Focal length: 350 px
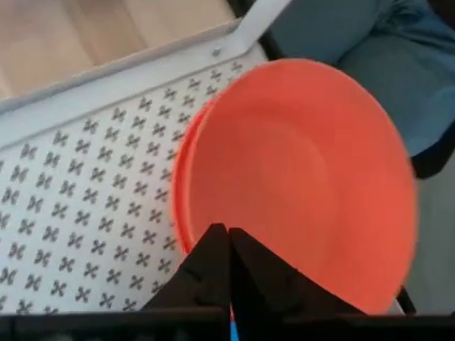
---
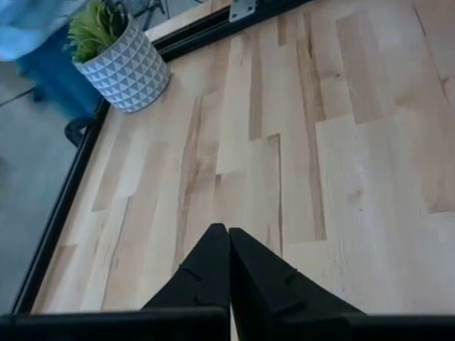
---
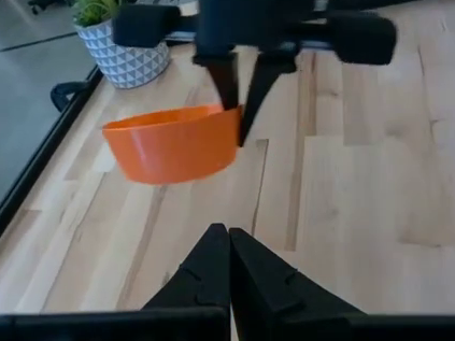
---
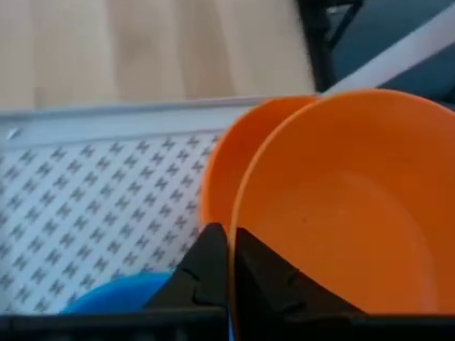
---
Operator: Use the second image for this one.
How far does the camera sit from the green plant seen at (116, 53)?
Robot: Its depth is about 0.570 m.
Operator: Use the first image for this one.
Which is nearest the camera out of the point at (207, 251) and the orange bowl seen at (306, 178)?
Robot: The point at (207, 251) is in front.
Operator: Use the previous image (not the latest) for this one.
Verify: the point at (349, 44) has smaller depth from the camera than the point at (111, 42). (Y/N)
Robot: Y
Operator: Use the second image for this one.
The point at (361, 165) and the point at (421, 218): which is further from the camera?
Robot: The point at (361, 165) is farther.
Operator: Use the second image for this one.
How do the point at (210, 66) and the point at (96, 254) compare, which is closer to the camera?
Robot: It looks like the point at (96, 254) is nearer.
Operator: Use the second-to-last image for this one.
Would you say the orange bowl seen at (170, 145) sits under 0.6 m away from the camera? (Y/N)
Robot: Y
